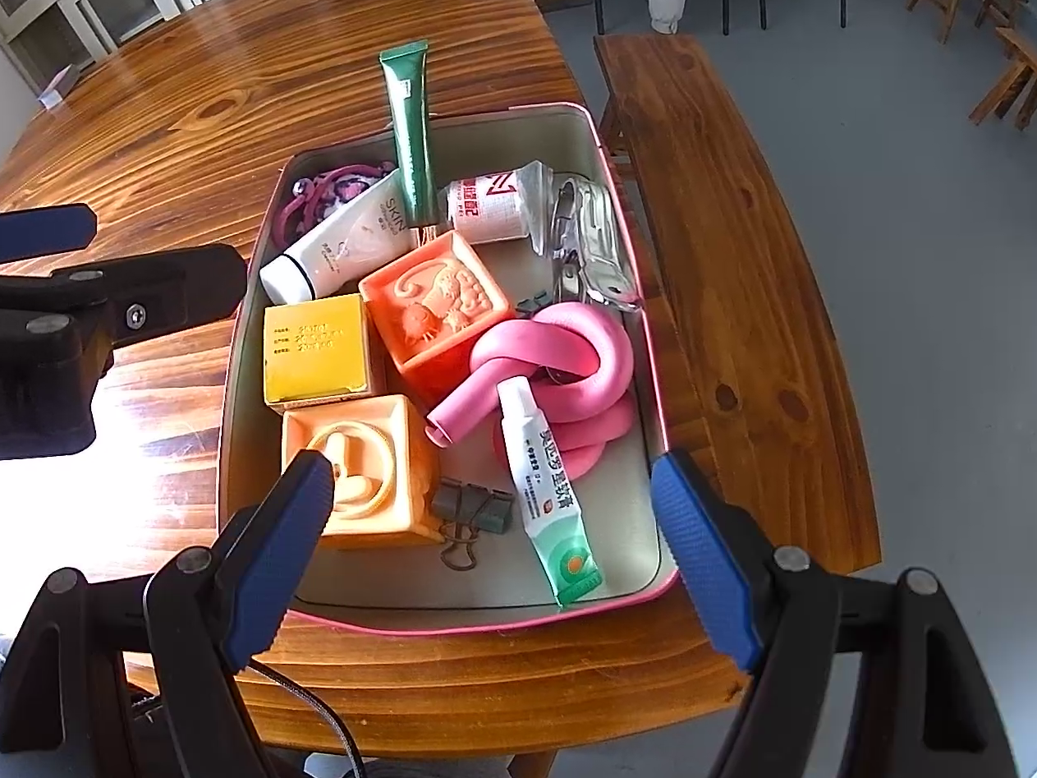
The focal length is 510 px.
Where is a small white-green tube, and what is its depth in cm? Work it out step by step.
Position in the image: (548, 485)
Endpoints: (519, 500), (569, 481)
Size in pixels = sqrt((569 - 519)^2 + (500 - 481)^2) = 53 px
Actual size ≈ 2.0 cm
Depth = focal length * actual size / size in pixels = 510 * 2.0 / 53 = 19.2 cm
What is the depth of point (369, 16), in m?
0.461
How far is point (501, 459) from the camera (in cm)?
21.8
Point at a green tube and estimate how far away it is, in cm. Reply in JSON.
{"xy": [410, 131], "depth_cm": 23.5}
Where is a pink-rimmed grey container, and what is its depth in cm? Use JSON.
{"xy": [576, 123], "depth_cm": 25.4}
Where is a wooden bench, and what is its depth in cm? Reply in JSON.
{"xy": [741, 271], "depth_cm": 57.6}
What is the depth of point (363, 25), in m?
0.449
